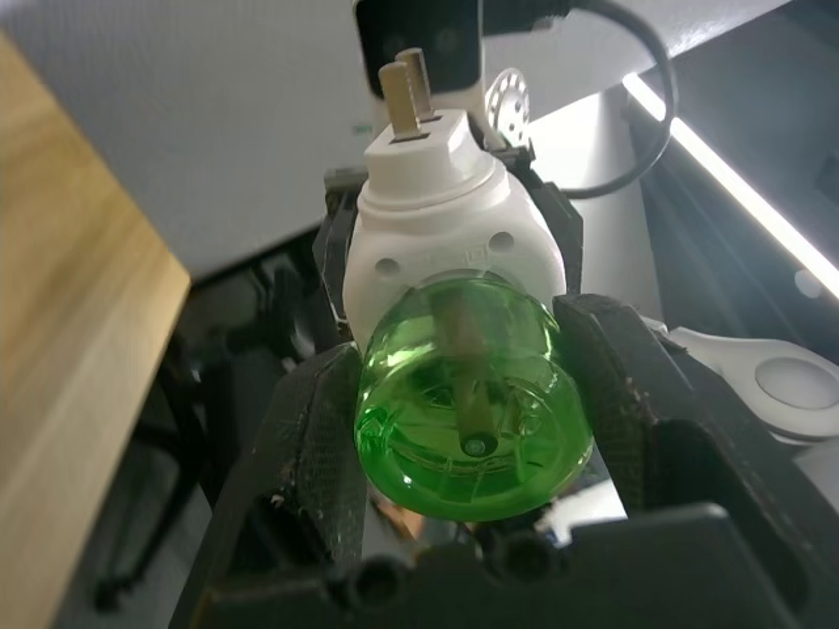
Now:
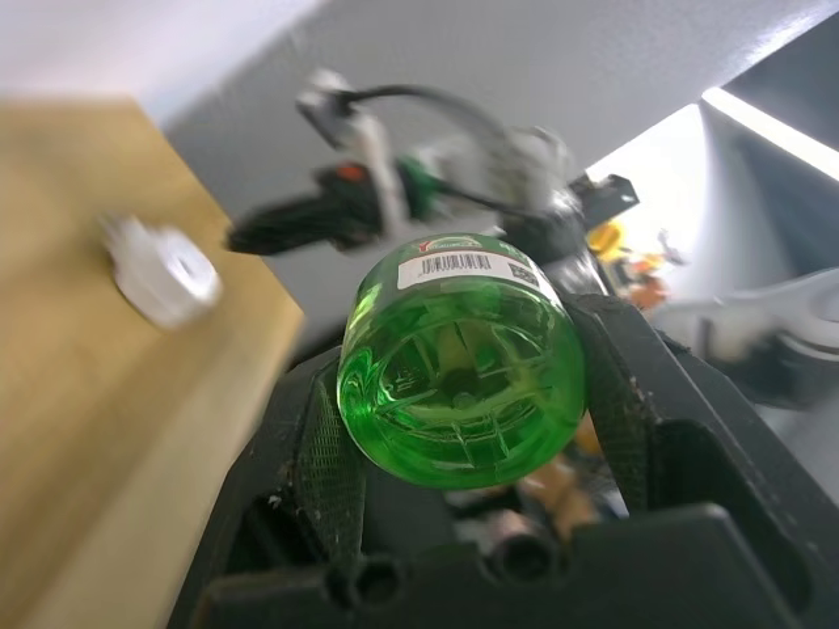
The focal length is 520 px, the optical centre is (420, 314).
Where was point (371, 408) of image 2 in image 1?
moved
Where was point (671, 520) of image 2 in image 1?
on the gripper
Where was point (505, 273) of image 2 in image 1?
moved
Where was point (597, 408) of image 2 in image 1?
on the gripper
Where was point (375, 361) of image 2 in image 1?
moved
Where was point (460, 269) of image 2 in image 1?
moved
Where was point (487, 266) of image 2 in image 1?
moved
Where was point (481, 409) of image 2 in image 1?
moved
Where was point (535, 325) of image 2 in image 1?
moved
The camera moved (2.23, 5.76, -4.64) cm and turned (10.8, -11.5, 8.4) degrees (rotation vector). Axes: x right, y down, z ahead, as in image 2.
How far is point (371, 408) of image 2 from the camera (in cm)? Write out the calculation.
Match in image 1: it moved, so can't triangulate
Depth by eye ~ 8.9 cm
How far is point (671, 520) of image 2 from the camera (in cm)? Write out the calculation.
Match in image 1: it moves with the camera, so can't triangulate
Depth by eye ~ 5.8 cm
